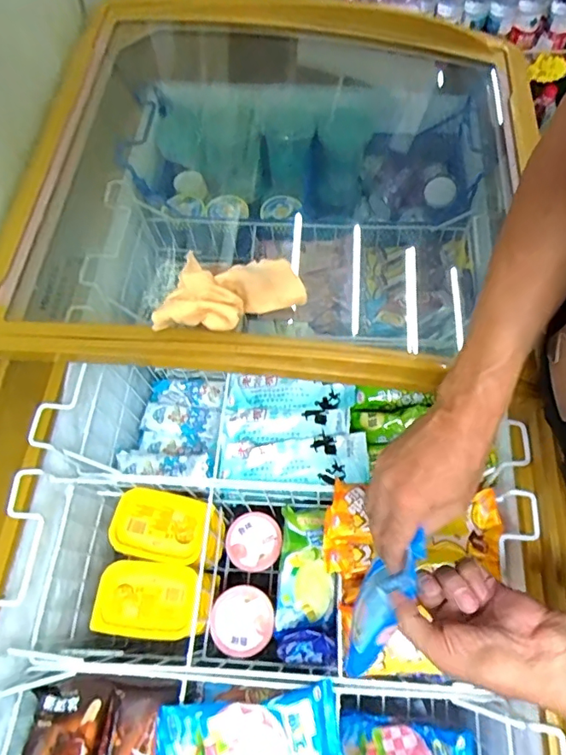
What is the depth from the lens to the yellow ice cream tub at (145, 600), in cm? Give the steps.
Edge pixels: (95, 594), (210, 610)
Physical size across the view ~ 14.6 cm
Size in pixels = sqrt((210 - 95)**2 + (610 - 594)**2) = 116 px
Focal length ~ 510 px
Distance from the camera = focal length * physical size / size in pixels = 510 * 14.6 / 116 = 64.2 cm
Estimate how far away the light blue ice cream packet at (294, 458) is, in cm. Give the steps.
Edge pixels: (219, 469), (369, 457)
Physical size across the view ~ 19.4 cm
Size in pixels = sqrt((369 - 219)**2 + (469 - 457)**2) = 150 px
Distance from the camera = focal length * physical size / size in pixels = 510 * 19.4 / 150 = 66.0 cm
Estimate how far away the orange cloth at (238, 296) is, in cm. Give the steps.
Edge pixels: (164, 298), (306, 301)
Physical size across the view ~ 14.9 cm
Size in pixels = sqrt((306 - 164)**2 + (301 - 298)**2) = 142 px
Distance from the camera = focal length * physical size / size in pixels = 510 * 14.9 / 142 = 53.5 cm
